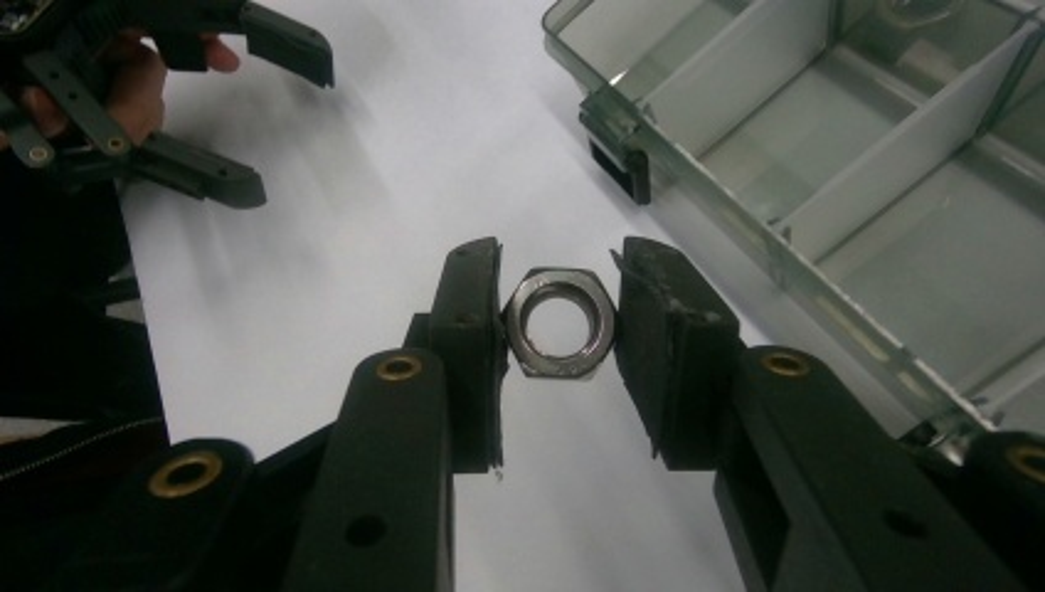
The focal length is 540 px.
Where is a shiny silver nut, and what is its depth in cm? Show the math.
Pixel: (568, 284)
Edges: (560, 270), (560, 376)
Apparent size = 376 - 270 = 106 px
True size: about 1.9 cm
Depth = focal length * true size / apparent size = 540 * 1.9 / 106 = 9.7 cm
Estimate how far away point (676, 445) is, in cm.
8.1
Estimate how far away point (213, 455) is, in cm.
6.1
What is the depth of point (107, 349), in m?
0.402
